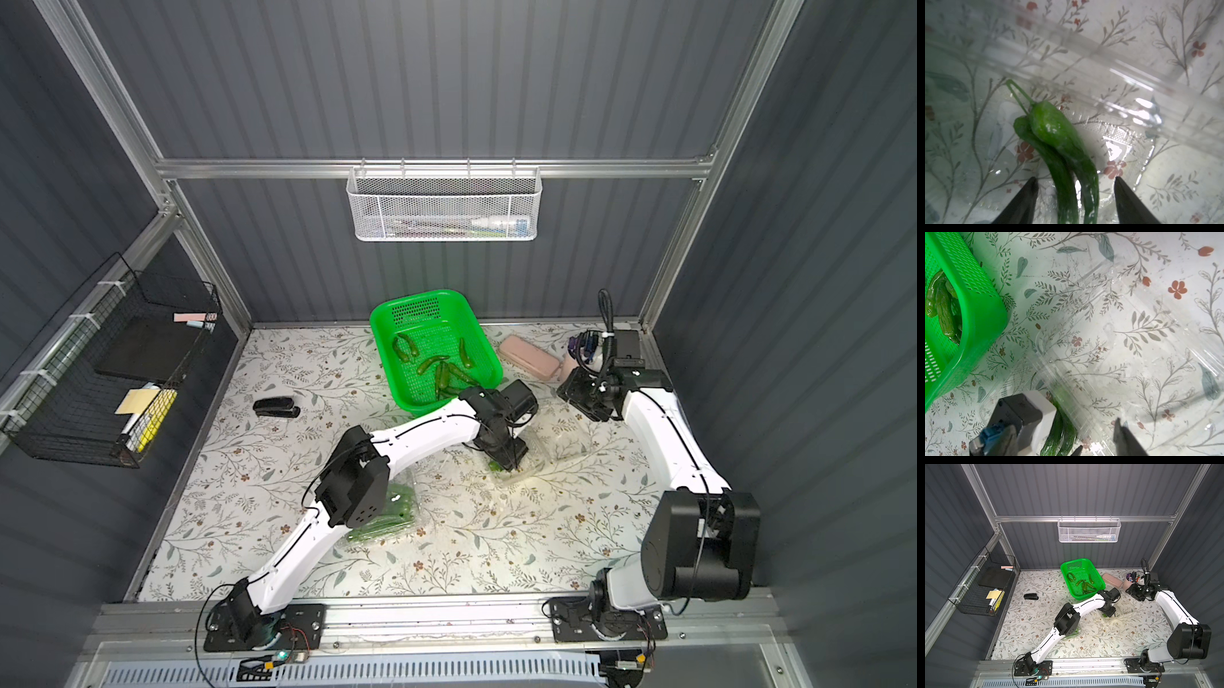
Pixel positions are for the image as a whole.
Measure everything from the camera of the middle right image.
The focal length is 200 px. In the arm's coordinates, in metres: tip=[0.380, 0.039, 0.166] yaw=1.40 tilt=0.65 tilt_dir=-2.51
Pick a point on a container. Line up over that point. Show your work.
Container: pixel (1149, 348)
Where the gripper would land: (1137, 366)
Error right in the image ≈ 0.013 m
Error up in the image ≈ 0.020 m
Image right, in the arm's axes = (cos(yaw), sin(yaw)) = (cos(1.40), sin(1.40)) = (0.170, 0.985)
Image up, in the arm's axes = (-sin(yaw), cos(yaw)) = (-0.985, 0.170)
Move = error right * image right + error up * image up = 0.013 * (0.170, 0.985) + 0.020 * (-0.985, 0.170) = (-0.017, 0.016) m
New position = tip + move = (0.380, 0.039) + (-0.017, 0.016) = (0.363, 0.055) m
Length of the move = sqrt((-0.017)^2 + 0.016^2) = 0.023 m
Already lined up (within 0.02 m)? 0.023 >= 0.02, so no
